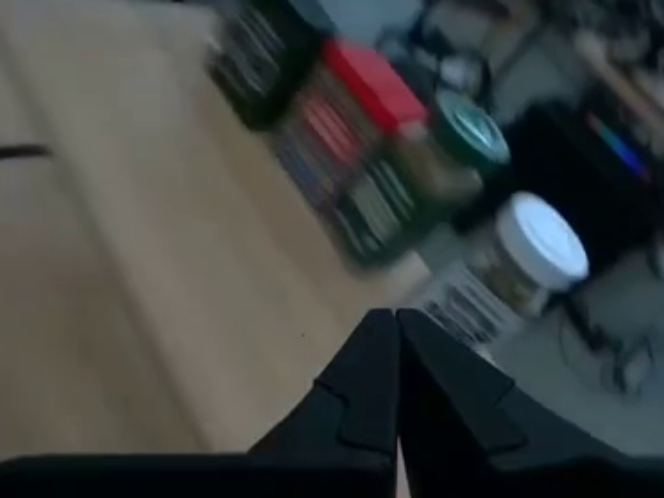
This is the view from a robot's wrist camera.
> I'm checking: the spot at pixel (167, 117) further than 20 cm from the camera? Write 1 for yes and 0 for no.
1
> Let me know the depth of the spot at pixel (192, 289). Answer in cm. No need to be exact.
approx. 28 cm
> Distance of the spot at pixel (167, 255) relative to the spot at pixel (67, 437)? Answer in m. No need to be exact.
approx. 0.15 m
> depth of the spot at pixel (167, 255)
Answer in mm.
approx. 279 mm
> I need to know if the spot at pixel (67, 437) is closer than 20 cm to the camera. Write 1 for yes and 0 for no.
0
